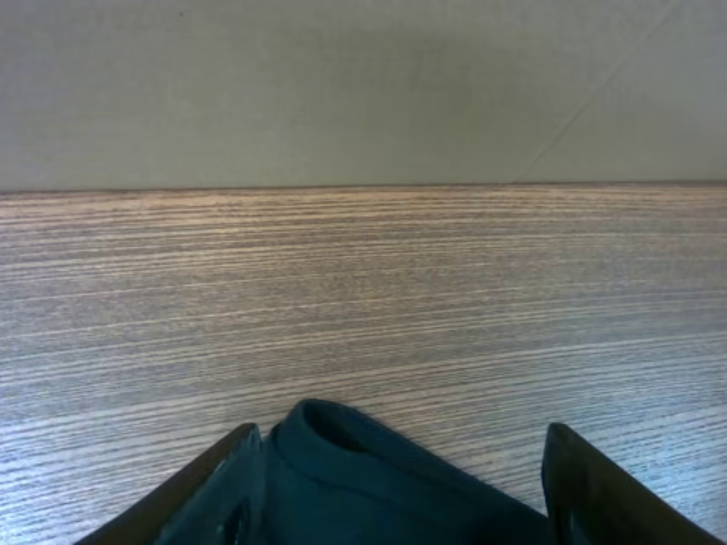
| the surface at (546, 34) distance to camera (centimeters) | 17.1 |
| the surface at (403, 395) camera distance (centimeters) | 21.8 |
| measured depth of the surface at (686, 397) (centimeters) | 23.9 |
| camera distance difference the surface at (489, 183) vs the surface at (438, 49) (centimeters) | 10.0 |
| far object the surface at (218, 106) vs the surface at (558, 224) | surface at (558, 224) |
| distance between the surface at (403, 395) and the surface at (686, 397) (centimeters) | 15.1 |
